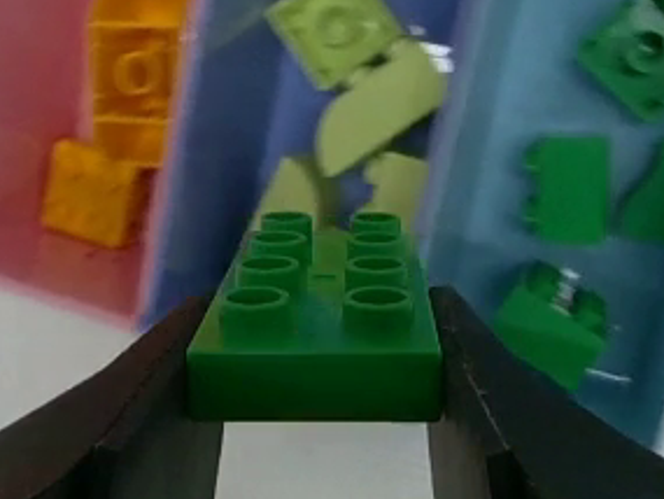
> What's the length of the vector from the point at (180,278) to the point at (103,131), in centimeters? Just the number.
5.6
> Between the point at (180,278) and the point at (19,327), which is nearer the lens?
point at (180,278)
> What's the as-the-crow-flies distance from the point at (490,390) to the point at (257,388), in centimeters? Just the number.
3.1
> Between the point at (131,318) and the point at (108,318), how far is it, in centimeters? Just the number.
0.7
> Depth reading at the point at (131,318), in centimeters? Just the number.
27.1
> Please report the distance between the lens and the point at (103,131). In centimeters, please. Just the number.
29.9
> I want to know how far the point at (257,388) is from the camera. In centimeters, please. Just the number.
11.6
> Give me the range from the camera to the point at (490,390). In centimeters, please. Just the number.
9.9
